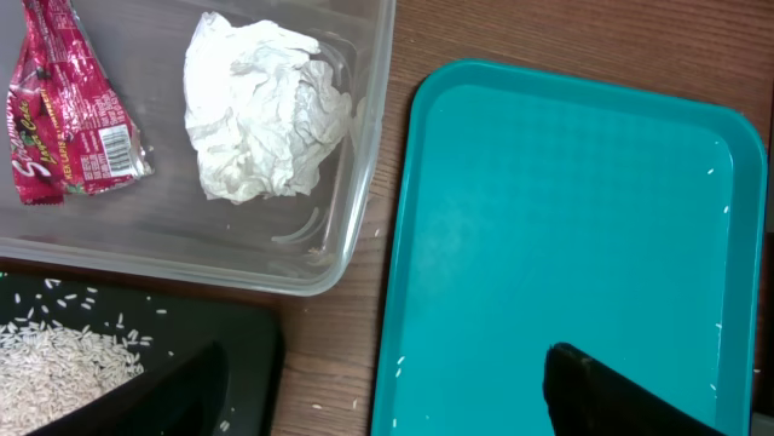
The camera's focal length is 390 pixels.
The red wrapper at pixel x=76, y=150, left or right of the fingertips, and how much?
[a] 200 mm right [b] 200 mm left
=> b
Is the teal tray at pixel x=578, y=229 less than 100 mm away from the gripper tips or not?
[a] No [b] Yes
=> a
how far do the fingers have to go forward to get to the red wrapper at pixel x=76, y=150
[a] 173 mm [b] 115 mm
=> a
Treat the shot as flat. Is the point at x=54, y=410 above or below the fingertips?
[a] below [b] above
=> a
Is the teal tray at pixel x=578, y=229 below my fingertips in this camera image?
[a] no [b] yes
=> a
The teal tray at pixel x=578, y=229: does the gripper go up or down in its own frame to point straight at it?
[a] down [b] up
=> a
